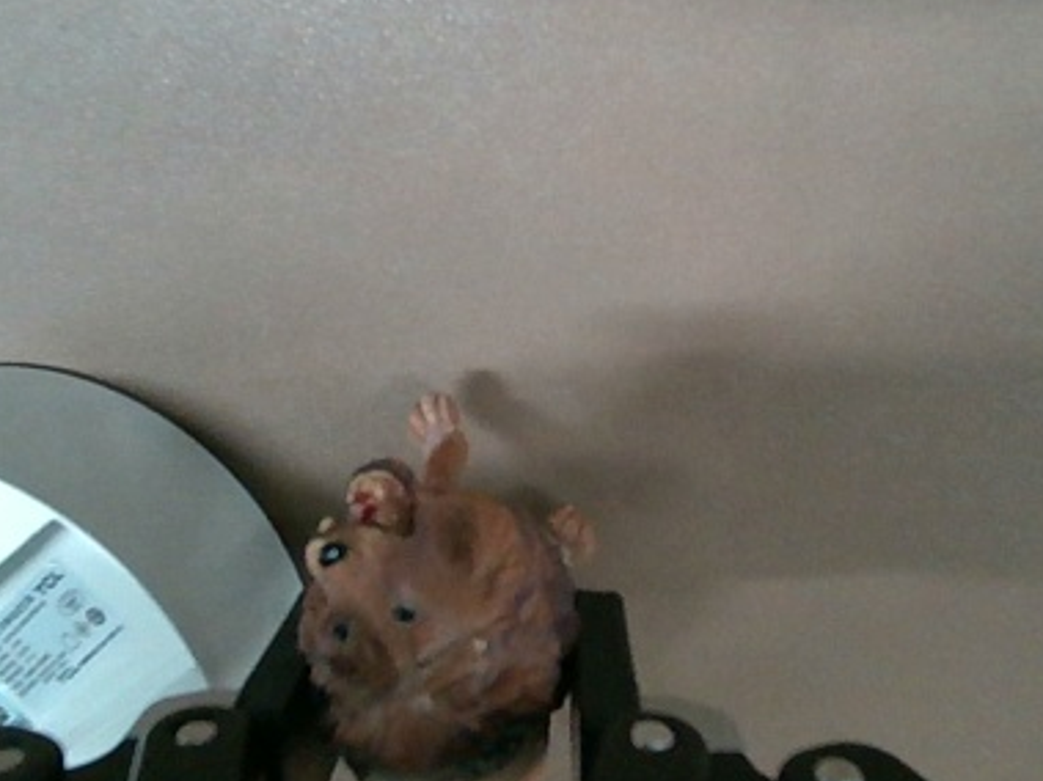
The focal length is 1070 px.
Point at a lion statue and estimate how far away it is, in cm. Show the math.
Pixel: (433, 625)
Opposite edges: (304, 655), (558, 680)
Apparent size = sqrt((558 - 304)^2 + (680 - 655)^2) = 255 px
Physical size: about 3.0 cm
Depth = focal length * physical size / apparent size = 1070 * 3.0 / 255 = 12.6 cm
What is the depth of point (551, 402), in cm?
19.2
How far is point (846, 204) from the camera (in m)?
0.170
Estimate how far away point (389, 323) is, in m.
0.193
